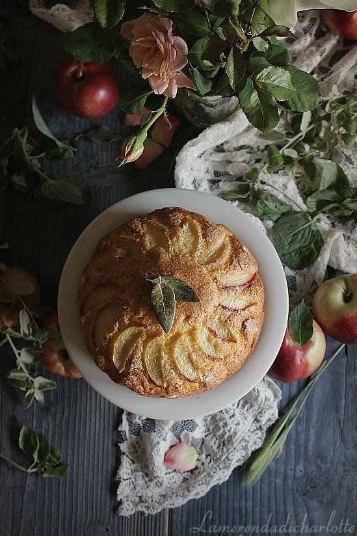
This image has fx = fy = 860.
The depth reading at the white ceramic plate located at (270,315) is 0.98 m.
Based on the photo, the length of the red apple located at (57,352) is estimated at 0.08 m.
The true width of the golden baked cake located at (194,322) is 0.20 m.
